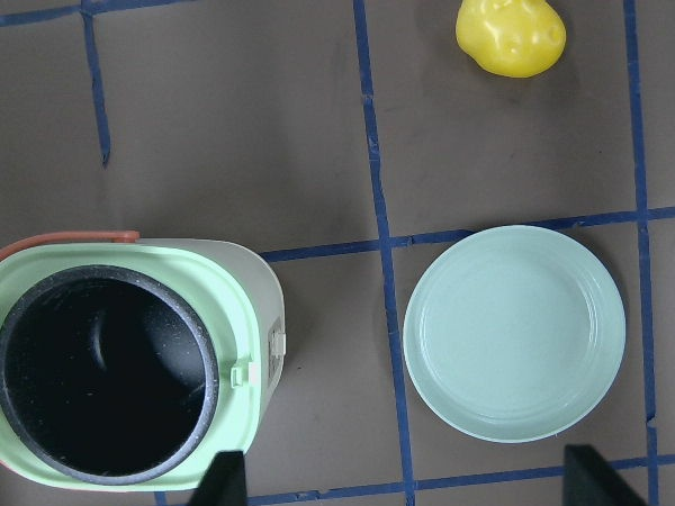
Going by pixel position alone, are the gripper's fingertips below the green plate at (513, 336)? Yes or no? Yes
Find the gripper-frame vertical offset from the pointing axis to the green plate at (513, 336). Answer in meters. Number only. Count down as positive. 0.034
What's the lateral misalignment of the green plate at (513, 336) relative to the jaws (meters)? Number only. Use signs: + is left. -0.128
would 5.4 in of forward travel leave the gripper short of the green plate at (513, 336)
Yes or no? Yes
